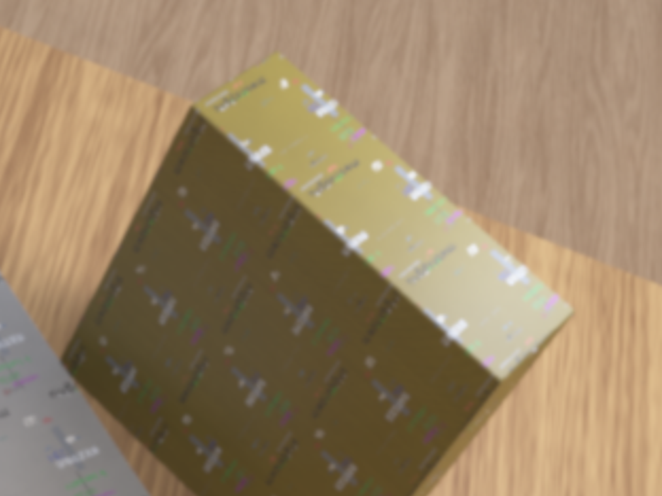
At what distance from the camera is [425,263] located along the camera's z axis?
2.678 feet

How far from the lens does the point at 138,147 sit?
1.065 m

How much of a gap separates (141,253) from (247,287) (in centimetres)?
5.8

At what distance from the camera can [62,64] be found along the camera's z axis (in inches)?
42.61

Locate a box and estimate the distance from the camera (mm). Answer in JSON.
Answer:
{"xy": [304, 327], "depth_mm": 841}

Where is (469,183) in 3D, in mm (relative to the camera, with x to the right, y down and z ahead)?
(162, -76, 2328)

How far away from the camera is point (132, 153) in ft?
3.479

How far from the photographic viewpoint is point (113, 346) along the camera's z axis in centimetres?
91.9

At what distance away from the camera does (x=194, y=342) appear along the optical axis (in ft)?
2.905

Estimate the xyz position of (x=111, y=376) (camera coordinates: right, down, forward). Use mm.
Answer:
(-103, 60, 930)

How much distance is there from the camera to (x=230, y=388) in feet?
2.905

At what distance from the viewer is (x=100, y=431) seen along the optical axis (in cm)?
91.1
